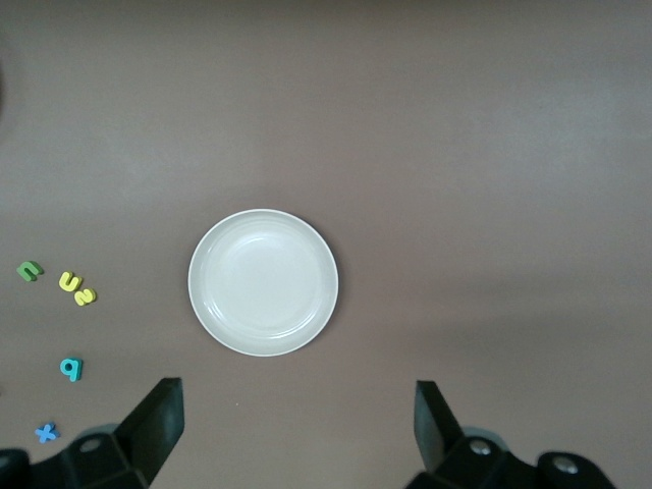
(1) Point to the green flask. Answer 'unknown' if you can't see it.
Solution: unknown
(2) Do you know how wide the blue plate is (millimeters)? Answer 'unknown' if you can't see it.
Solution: unknown
(3) Where in the image do you see the beige plate, and how far from the camera (in millimeters)? Answer 'unknown' if you can't see it.
Solution: x=262, y=282, 541 millimetres
